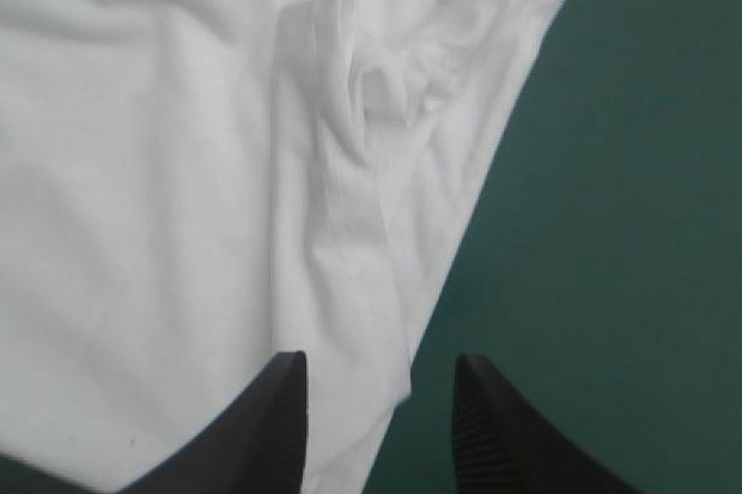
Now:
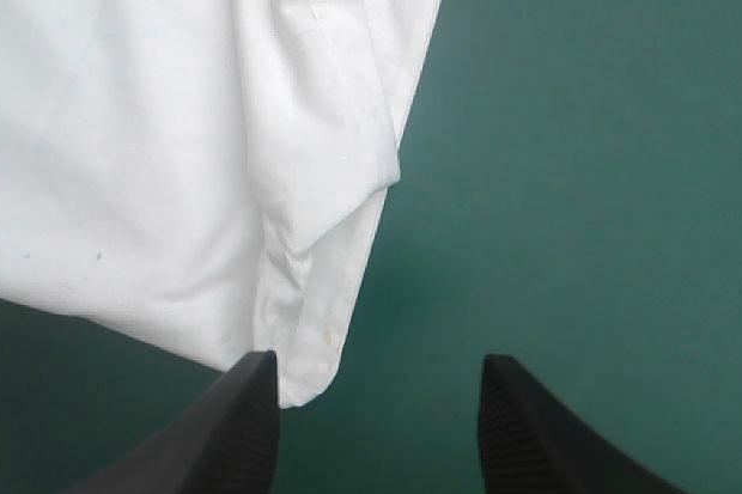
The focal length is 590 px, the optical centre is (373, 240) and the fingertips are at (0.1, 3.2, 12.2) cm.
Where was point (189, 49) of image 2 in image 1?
[228, 269]
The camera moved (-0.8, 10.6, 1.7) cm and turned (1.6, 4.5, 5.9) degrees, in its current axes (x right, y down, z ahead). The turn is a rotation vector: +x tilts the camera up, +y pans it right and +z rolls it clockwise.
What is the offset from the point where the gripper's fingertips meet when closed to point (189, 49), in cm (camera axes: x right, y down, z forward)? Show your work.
Same point in image 1: (228, 269)
Lens distortion: small
Corrected for the turn = (228, 269) rotated by (-1.6, -4.5, -5.9) degrees = (182, 304)
Disparity in y = 304 - 49 = 255 px
Pixels from centre = 304 - 240 = 64 px
Depth = (focal length * move down - pixels from centre * move ahead) / disparity = (590 * 10.6 - 64 * 1.7) / 255 = (6254 - 108.8) / 255 = 6145.2 / 255 = 24.1 cm
Right of the camera ≈ -7.4 cm
Down from the camera ≈ -7.7 cm
From the fingertips = (right, down, depth) - fingertips = (-7.4, -7.7, 24.1) - (0.1, 3.2, 12.2) = (-7.5, -10.9, 11.9) cm
Between the fingers? no
